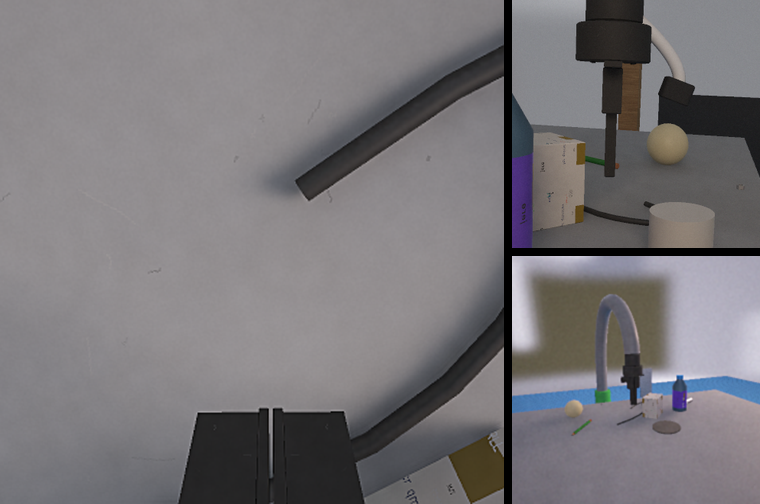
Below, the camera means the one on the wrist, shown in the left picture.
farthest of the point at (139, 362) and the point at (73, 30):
The point at (139, 362)
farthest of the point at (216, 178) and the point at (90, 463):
The point at (90, 463)
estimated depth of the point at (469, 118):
11 centimeters
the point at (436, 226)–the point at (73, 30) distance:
9 centimeters
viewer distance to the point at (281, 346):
13 centimeters
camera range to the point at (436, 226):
11 centimeters
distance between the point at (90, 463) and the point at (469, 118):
13 centimeters
